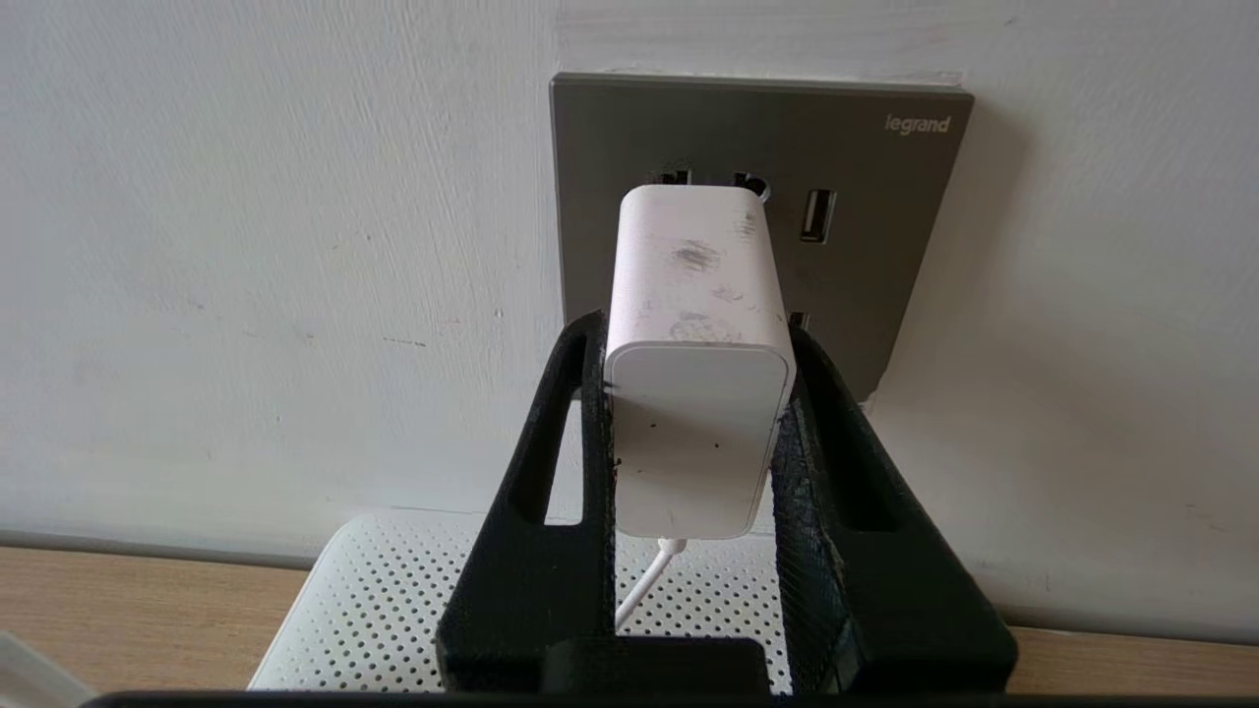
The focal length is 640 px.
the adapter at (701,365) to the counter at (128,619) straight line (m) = 0.284
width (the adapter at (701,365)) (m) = 0.030
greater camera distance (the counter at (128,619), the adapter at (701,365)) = counter
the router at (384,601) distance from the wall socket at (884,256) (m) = 0.195
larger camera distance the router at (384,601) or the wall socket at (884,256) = router
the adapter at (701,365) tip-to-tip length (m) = 0.071
